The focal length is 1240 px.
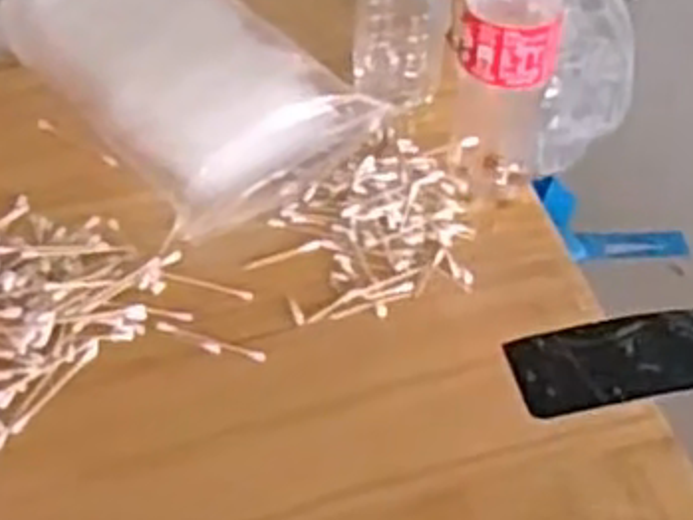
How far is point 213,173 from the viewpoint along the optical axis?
81.3cm

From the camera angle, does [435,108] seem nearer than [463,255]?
No

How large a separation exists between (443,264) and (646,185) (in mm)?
832

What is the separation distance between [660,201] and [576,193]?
0.346ft

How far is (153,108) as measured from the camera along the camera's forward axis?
2.741 feet

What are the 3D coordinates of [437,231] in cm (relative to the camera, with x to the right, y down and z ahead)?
(6.0, -1.9, 81.4)

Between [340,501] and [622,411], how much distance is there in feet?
0.57

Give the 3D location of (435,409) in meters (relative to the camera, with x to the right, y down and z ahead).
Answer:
(0.053, 0.088, 0.732)

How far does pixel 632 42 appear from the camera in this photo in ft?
5.53

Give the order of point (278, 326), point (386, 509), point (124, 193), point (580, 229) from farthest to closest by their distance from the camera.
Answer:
point (580, 229)
point (124, 193)
point (278, 326)
point (386, 509)

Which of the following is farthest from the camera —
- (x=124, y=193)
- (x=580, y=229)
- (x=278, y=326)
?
(x=580, y=229)

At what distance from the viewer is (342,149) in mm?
850

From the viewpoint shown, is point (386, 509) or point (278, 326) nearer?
point (386, 509)

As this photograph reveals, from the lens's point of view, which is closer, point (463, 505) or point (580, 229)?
point (463, 505)

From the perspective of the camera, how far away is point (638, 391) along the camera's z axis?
738mm

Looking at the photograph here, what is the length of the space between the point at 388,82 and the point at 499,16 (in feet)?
0.58

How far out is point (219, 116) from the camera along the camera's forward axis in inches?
33.16

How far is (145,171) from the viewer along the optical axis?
0.84 m

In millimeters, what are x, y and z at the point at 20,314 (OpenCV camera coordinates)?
(-192, 32, 752)

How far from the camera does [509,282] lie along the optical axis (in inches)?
31.18

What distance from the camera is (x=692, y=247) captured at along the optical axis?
1.49m

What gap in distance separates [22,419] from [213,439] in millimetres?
109

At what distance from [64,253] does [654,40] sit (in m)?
1.12
